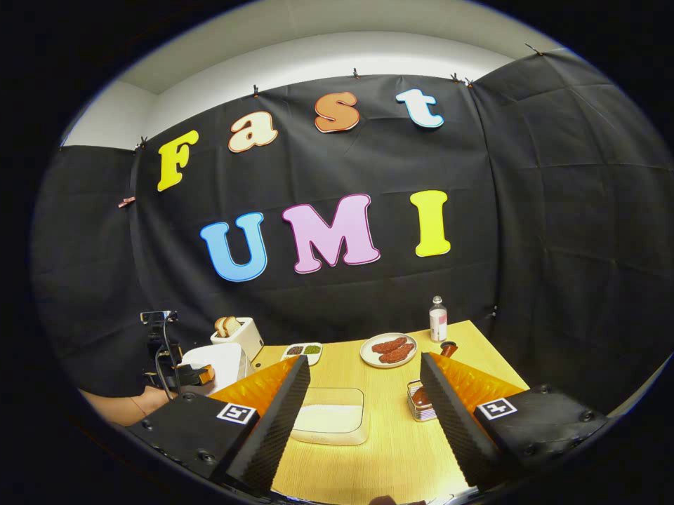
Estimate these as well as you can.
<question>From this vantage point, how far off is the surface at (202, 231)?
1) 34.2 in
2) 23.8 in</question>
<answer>1</answer>
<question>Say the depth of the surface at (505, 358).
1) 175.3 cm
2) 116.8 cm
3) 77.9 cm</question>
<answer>3</answer>
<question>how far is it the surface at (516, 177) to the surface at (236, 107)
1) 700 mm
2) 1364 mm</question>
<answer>2</answer>
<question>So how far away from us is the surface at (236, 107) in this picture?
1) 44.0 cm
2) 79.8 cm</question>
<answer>2</answer>
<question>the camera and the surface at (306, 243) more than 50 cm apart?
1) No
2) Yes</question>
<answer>2</answer>
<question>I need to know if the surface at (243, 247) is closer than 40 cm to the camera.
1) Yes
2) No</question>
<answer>2</answer>
